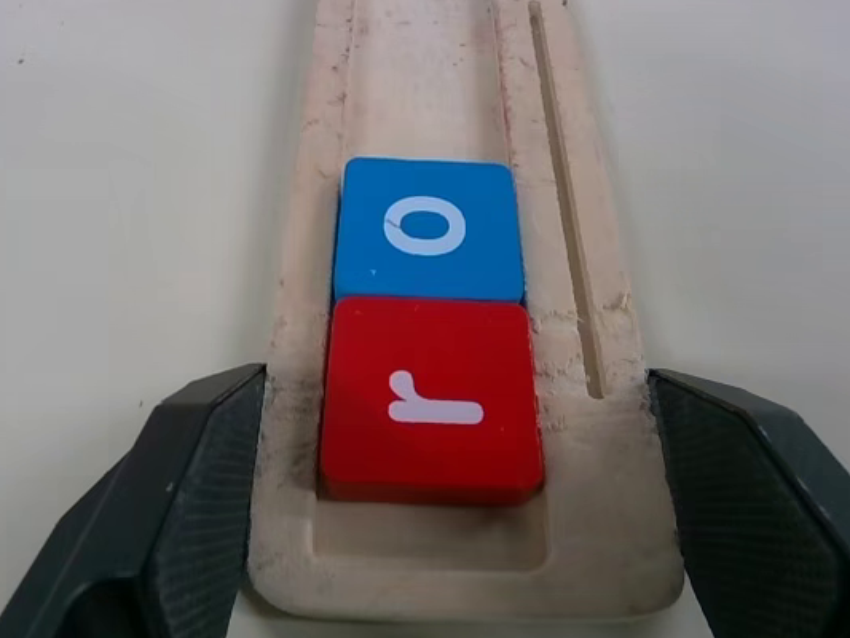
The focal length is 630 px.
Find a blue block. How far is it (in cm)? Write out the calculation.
Position in the image: (426, 228)
Edge pixels: (338, 228), (516, 231)
Size in the image = sqrt((516 - 338)^2 + (231 - 228)^2) = 178 px
True size ≈ 3.0 cm
Distance = focal length * true size / size in the image = 630 * 3.0 / 178 = 10.6 cm
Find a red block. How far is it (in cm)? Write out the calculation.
Position in the image: (431, 420)
Edge pixels: (326, 397), (534, 404)
Size in the image = sqrt((534 - 326)^2 + (404 - 397)^2) = 208 px
True size ≈ 3.0 cm
Distance = focal length * true size / size in the image = 630 * 3.0 / 208 = 9.1 cm
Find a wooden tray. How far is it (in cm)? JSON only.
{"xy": [444, 61], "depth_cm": 14.2}
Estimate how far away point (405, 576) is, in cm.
8.7
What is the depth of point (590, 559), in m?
0.09
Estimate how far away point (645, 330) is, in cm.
11.7
